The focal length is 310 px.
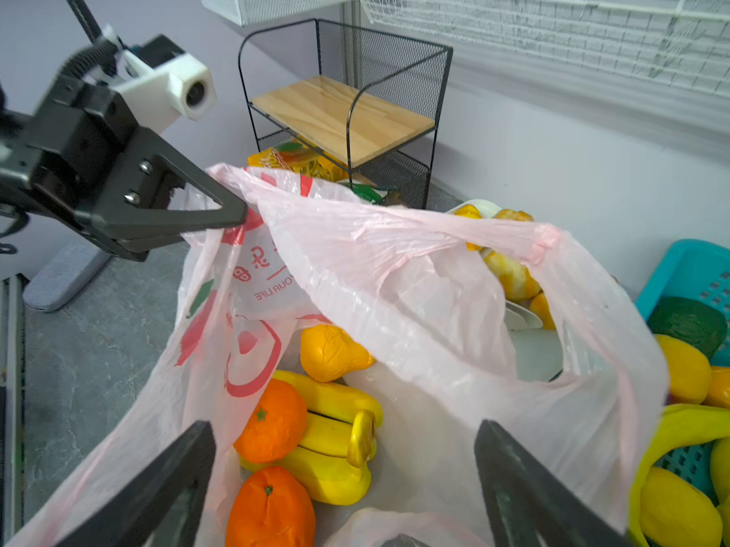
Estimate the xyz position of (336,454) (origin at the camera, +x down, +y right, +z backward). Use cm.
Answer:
(16.1, -2.9, -29.7)

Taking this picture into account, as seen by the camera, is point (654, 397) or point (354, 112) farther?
point (354, 112)

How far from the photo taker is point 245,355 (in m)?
0.26

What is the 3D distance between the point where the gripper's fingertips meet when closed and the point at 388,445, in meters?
0.27

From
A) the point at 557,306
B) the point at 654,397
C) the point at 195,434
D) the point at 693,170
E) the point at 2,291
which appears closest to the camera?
the point at 195,434

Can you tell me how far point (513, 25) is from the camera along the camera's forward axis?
0.30 meters

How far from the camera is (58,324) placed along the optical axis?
432 millimetres

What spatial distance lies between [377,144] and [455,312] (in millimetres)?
298

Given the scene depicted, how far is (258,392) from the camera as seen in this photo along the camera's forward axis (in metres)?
0.27

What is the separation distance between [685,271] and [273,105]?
0.59 metres

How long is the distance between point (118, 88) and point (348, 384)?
0.33 m

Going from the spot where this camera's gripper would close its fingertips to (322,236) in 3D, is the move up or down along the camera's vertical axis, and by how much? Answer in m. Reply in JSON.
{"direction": "up", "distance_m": 0.067}

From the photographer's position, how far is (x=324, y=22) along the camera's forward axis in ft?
1.73

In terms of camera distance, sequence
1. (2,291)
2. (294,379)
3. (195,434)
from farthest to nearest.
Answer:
(2,291), (294,379), (195,434)

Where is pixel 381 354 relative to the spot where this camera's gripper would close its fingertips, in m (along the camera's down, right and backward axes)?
(-0.011, 0.016, -0.054)

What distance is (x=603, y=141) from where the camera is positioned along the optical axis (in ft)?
1.38

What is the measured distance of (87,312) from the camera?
0.45 metres

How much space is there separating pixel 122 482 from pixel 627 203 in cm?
58.2

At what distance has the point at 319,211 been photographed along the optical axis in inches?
6.94

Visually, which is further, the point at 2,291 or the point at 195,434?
the point at 2,291

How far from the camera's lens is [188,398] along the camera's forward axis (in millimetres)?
193

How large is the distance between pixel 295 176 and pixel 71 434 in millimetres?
404

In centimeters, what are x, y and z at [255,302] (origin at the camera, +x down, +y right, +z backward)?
(2.2, -8.9, -24.3)

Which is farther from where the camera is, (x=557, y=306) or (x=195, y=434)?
(x=557, y=306)

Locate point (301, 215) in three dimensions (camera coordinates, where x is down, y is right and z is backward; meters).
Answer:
(-0.032, -0.038, -0.178)

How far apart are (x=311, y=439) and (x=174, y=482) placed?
25.4cm

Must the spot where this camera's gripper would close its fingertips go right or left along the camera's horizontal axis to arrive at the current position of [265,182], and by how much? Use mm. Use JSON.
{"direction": "left", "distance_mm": 59}
